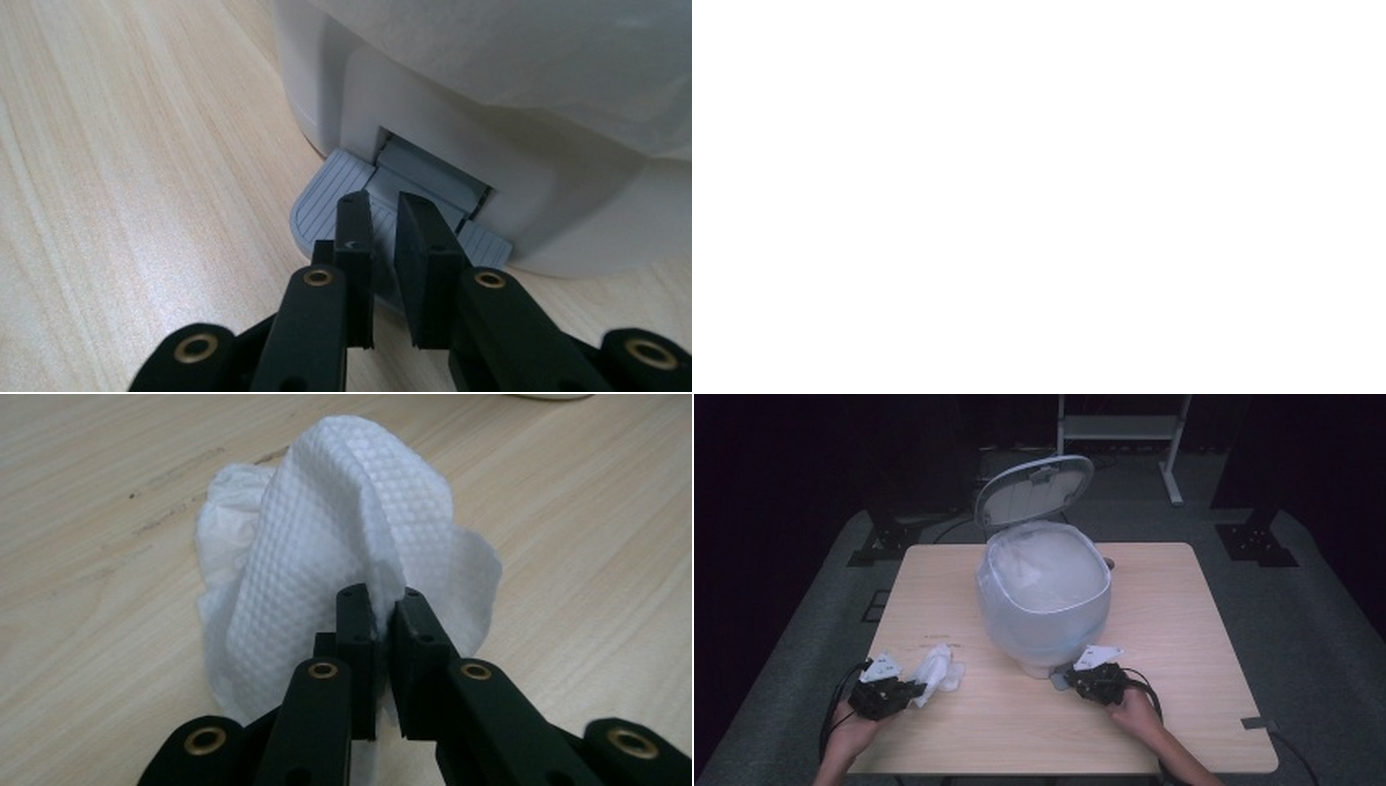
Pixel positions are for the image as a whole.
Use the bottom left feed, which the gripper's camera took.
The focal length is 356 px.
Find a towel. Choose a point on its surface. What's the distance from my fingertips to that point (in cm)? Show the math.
Where the fingertips would meet: at (376, 613), depth ~ 11.4 cm
Towel: at (327, 533), depth ~ 11.8 cm
Ahead = object depth - fingertip depth = 11.8 - 11.4 = 0.4 cm
Right of the fingertips ~ -1.6 cm
Down from the fingertips ~ -2.6 cm
Straight-line distance = sqrt(ahead**2 + right**2 + down**2) = sqrt(0.4**2 + (-1.6)**2 + (-2.6)**2) = 3.1 cm
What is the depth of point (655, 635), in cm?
15.2
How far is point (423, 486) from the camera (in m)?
0.127
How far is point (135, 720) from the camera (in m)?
0.136
